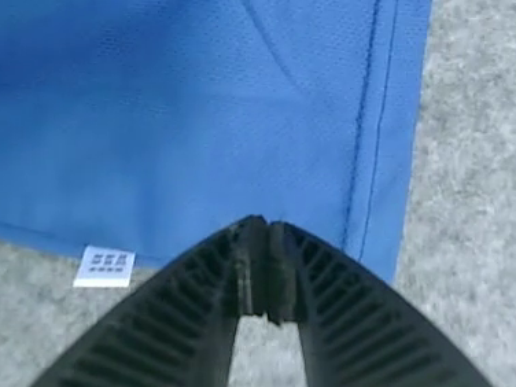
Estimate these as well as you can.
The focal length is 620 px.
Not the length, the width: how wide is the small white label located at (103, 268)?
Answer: 15 mm
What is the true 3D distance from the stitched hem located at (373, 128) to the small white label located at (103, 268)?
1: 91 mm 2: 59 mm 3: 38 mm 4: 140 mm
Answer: 1
